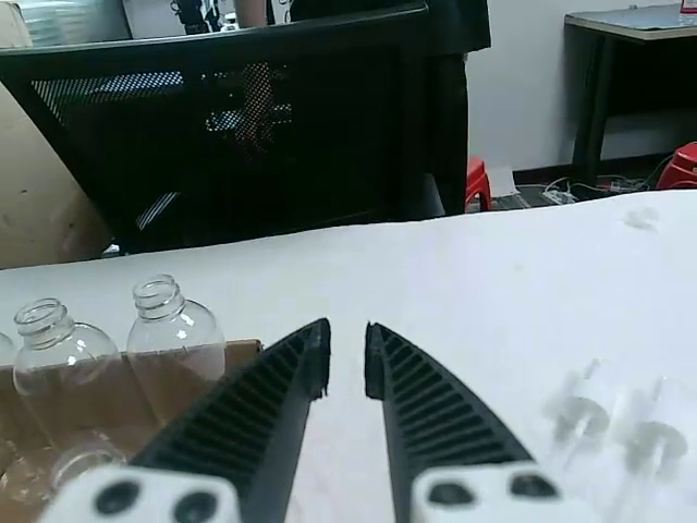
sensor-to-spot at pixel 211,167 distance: 0.63 m
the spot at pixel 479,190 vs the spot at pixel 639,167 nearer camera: the spot at pixel 479,190
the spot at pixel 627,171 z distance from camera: 2.52 m
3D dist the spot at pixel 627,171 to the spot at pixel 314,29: 2.50 m
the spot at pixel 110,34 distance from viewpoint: 1.94 m
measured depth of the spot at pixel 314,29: 0.47 m
